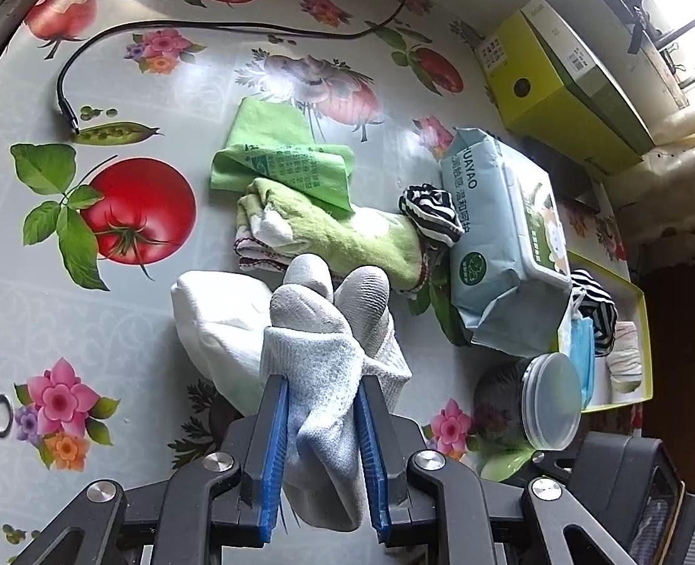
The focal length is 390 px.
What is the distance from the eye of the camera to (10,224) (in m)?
0.15

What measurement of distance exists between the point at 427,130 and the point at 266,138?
0.528ft

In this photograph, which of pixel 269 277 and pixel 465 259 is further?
pixel 465 259

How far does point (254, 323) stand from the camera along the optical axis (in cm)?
16.3

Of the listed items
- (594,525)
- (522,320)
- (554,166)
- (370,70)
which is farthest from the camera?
(554,166)

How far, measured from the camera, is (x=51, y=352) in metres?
0.15

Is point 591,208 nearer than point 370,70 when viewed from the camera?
No

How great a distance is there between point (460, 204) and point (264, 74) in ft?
0.59

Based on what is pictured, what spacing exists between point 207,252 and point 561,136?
45.2 centimetres

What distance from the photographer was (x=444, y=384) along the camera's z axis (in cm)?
26.3

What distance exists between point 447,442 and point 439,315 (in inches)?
3.62

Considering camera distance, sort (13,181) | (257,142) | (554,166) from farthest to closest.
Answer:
(554,166)
(257,142)
(13,181)

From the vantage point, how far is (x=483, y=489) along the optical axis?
7.5cm

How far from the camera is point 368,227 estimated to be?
0.22 metres

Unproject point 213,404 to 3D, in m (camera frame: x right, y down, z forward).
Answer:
(-0.070, 0.064, 0.188)

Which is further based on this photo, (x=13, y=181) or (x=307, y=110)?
(x=307, y=110)

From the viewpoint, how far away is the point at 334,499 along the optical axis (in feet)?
0.36

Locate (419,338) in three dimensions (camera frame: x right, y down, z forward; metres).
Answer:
(0.050, 0.038, 0.262)

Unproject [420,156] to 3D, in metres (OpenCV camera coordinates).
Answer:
(0.064, -0.107, 0.313)

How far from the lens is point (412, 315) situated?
0.26 metres

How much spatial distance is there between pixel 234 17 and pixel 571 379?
39.7cm

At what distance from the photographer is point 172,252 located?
19.8 centimetres

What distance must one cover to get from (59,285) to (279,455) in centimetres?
15.9
